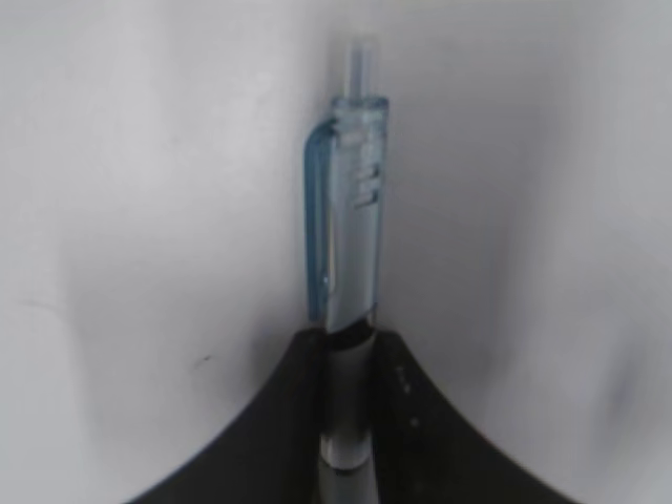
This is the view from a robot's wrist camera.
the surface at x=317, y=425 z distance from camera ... 101 mm
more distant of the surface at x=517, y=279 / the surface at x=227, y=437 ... the surface at x=517, y=279
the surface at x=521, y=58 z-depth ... 95 mm
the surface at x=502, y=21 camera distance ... 93 mm
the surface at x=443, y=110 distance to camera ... 99 mm
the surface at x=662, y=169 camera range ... 104 mm
